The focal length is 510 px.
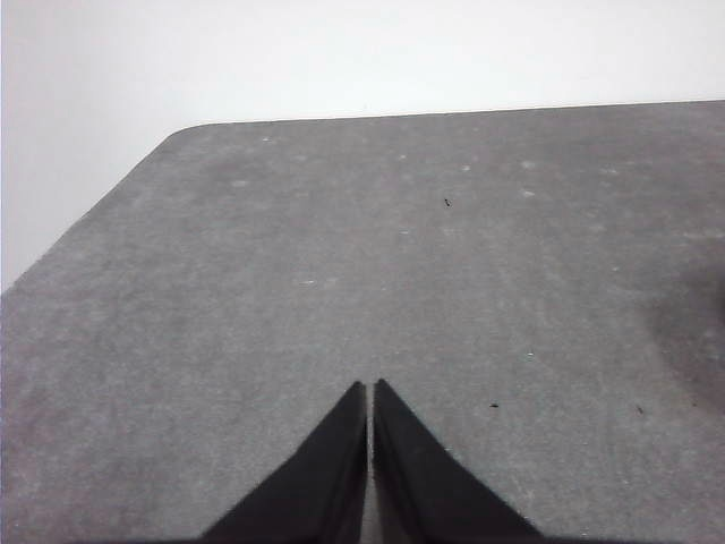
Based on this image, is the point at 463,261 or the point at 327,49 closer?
the point at 463,261

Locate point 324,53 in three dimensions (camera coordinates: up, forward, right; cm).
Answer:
(27.6, 65.0, -5.8)

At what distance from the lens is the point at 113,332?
0.333 metres

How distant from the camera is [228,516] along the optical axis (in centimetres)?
7.2

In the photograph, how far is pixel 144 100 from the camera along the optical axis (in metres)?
0.681

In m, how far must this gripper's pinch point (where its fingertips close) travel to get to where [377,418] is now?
0.021

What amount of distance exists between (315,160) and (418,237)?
211 mm

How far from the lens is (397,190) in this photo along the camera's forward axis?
49.6 cm

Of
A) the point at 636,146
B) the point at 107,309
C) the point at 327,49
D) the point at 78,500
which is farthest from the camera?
the point at 327,49

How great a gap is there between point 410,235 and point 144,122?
0.468 meters

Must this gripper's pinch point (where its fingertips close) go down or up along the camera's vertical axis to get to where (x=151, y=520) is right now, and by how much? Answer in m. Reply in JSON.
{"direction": "down", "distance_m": 0.078}

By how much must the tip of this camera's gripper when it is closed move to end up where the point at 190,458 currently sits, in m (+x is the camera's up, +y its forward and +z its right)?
(-0.060, 0.127, -0.088)

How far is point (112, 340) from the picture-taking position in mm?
327

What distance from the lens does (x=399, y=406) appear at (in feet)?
0.348

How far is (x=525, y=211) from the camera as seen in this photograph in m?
0.447

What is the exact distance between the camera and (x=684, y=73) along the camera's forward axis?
0.664m

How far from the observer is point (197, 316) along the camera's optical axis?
343 mm

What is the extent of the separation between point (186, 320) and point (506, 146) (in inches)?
15.86

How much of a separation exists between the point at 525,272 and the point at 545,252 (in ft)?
0.110

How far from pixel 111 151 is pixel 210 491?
623mm

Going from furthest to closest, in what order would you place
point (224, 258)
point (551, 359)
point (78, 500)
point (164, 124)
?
point (164, 124) → point (224, 258) → point (551, 359) → point (78, 500)

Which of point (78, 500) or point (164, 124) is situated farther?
point (164, 124)

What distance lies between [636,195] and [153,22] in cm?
58.0

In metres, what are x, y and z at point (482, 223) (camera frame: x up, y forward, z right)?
(0.041, 0.433, 0.093)

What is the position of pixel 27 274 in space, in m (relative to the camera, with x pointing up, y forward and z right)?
(-0.002, 0.398, -0.264)

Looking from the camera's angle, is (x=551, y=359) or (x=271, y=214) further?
(x=271, y=214)

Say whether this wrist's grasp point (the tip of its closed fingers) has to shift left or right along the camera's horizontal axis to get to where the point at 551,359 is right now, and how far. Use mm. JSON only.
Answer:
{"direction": "right", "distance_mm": 102}
